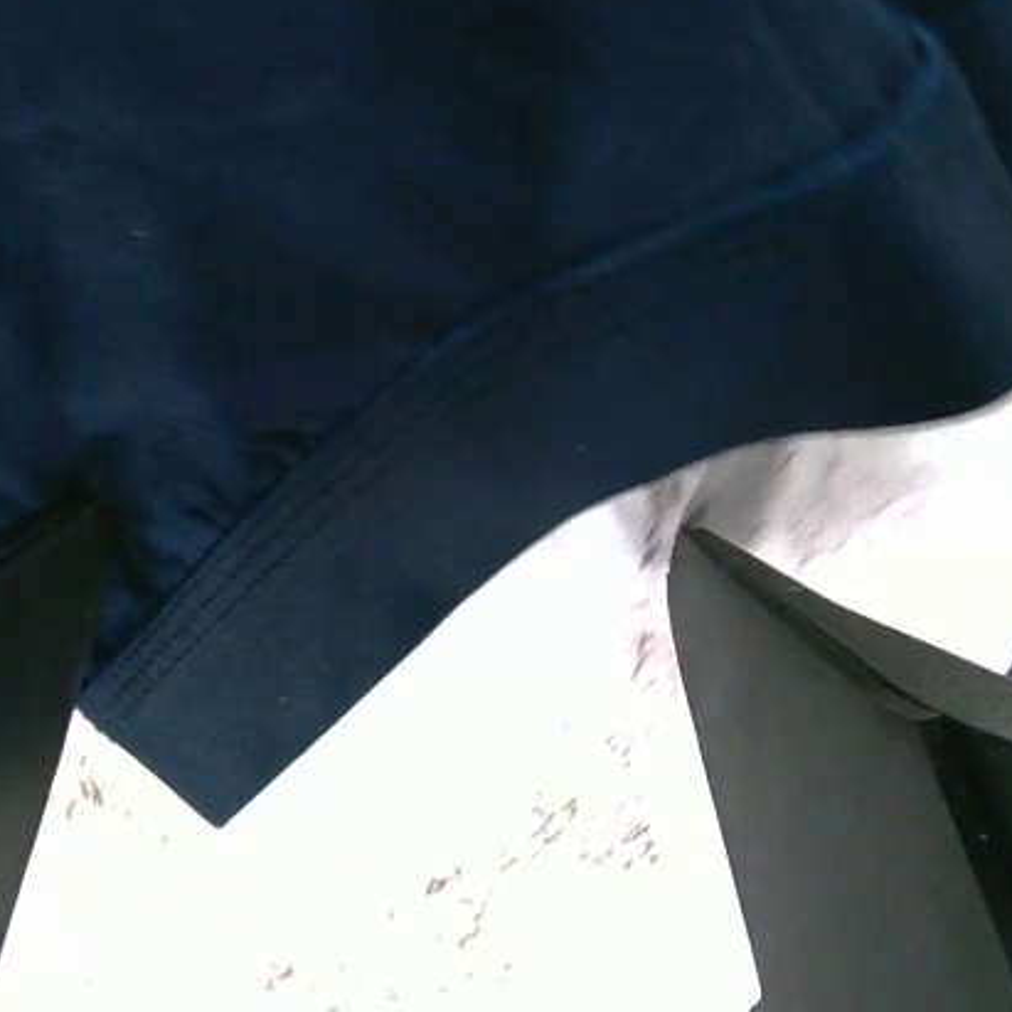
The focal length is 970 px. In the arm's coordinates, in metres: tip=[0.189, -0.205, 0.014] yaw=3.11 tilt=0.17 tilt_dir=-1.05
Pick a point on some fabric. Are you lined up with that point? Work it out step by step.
Fabric: pixel (345, 200)
Going straight down, the gripper lands at: (379, 554)
Offset right in the picture ≈ -0.002 m
Offset up in the picture ≈ 0.060 m
Picture right, in the arm's axes = (cos(yaw), sin(yaw)) = (cos(3.11), sin(3.11)) = (-1.000, 0.032)
Picture up, in the arm's axes = (-sin(yaw), cos(yaw)) = (-0.032, -1.000)
Move = offset right × picture right + offset up × picture up = -0.002 × (-1.000, 0.032) + 0.060 × (-0.032, -1.000) = (0.000, -0.060) m
Goal = tip + move = (0.189, -0.205) + (0.000, -0.060) = (0.189, -0.265) m
Distance to move = √(0.000² + (-0.060)²) = 0.060 m
Lined up (within 0.02 m)? 0.060 ≥ 0.02, so no
